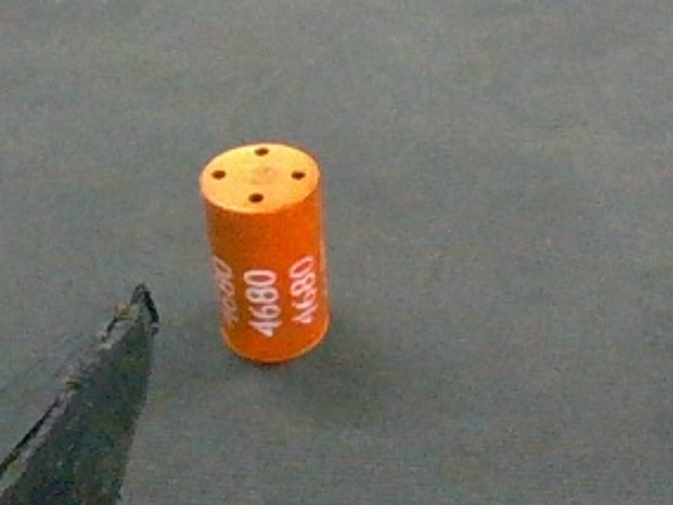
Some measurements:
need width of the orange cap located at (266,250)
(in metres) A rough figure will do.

0.04 metres

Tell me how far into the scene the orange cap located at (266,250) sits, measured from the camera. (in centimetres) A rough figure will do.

36 centimetres

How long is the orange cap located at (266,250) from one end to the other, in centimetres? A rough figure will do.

9 centimetres

